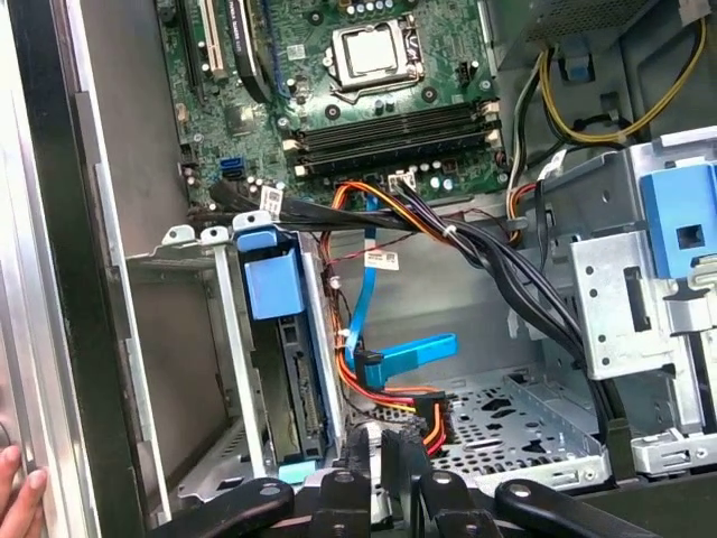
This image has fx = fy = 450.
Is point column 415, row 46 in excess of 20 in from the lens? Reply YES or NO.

NO

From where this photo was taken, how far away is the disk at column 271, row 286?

19.9 cm

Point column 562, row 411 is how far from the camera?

26.8 cm

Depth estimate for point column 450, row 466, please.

22.1 cm

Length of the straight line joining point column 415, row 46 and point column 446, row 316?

20.9 cm

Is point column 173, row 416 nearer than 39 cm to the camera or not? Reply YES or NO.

YES

